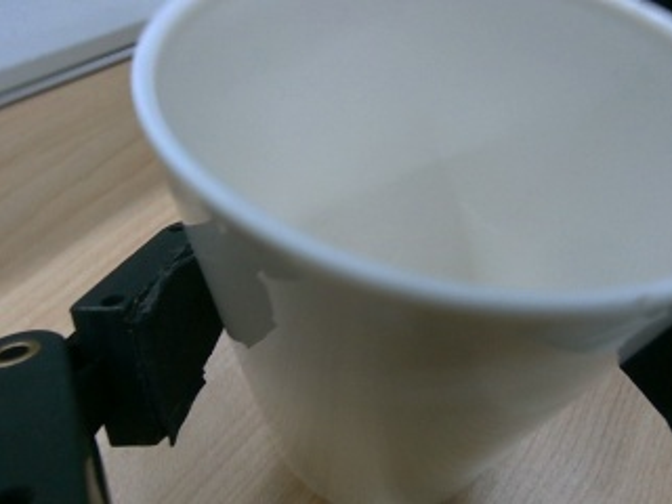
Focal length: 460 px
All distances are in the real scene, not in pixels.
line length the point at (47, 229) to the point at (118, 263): 3.2 cm
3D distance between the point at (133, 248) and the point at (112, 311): 10.4 cm
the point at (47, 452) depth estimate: 5.4 cm
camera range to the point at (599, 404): 13.0 cm
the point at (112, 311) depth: 7.0 cm
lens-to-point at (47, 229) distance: 17.1 cm
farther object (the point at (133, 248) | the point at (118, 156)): the point at (118, 156)
